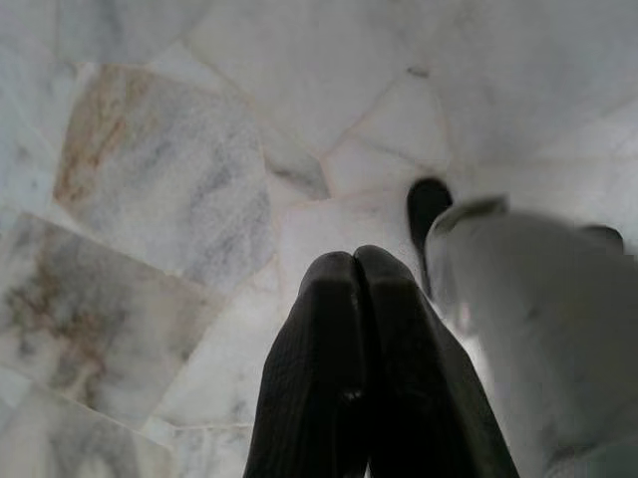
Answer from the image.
Of pixel <15, 274> and pixel <146, 56>, the more remote from the camera is pixel <15, 274>.
The depth of pixel <606, 107> is 588 mm.
From the viewpoint of this photo, pixel <557, 167> is 606 mm away.
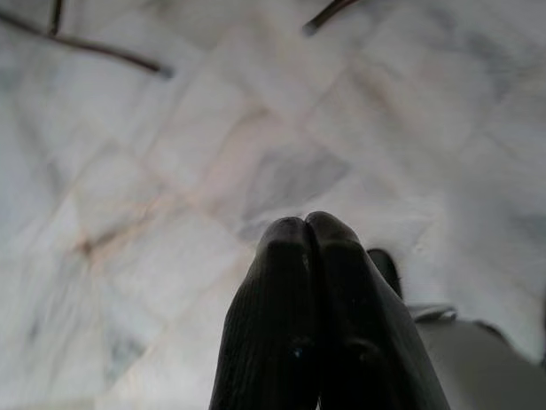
The depth of pixel <191, 169> is 808 mm.
From the viewpoint of this photo, pixel <63, 232> is 850 mm away.
